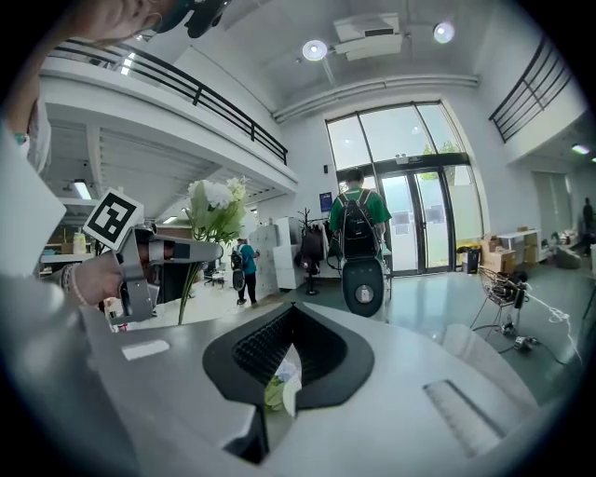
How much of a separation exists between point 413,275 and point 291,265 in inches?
107.90

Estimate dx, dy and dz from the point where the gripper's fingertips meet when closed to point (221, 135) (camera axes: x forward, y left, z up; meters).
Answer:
(1.461, 1.009, 1.408)

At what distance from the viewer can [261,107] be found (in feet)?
9.675

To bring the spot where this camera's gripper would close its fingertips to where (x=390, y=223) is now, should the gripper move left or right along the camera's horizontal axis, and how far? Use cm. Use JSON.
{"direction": "right", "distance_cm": 212.8}

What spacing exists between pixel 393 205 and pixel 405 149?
55.48 inches

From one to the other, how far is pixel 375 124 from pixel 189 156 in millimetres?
4199

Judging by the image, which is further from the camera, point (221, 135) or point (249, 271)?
point (249, 271)

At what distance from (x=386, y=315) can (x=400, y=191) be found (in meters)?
2.610

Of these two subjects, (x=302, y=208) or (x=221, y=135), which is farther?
(x=302, y=208)

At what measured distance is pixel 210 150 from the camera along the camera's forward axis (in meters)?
1.486

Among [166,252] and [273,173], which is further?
[273,173]

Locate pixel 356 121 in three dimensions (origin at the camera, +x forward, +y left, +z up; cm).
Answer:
(300.7, -162.4, 302.1)

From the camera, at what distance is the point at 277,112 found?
3242 mm

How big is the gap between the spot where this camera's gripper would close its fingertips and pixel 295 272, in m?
3.036

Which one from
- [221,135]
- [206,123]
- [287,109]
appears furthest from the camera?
[287,109]

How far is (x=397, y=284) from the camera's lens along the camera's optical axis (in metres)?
2.323

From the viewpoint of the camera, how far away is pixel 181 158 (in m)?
1.761

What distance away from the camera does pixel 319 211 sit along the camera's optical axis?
10.567ft

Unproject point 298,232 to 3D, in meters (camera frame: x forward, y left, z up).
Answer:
(3.414, -0.072, 0.049)

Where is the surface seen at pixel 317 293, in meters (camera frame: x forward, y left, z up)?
(2.657, -0.428, -1.161)

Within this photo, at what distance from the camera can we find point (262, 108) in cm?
297.5

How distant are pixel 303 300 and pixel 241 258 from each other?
56.86 inches

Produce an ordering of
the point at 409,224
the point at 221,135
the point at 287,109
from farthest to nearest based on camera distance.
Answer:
the point at 287,109, the point at 409,224, the point at 221,135

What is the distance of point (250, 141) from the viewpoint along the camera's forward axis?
2.008m

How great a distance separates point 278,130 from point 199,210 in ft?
15.057

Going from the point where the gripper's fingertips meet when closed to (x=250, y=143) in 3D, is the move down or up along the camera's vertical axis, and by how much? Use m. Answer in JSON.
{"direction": "up", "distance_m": 1.553}

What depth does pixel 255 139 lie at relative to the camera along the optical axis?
8.483 feet
